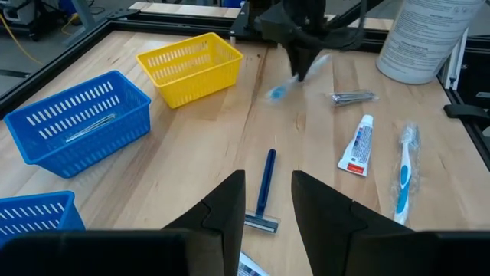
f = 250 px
Q1. How far should I advance the hand so its fingertips are level with the dark blue razor near column 264, row 188?
A1. About 16.7 cm.

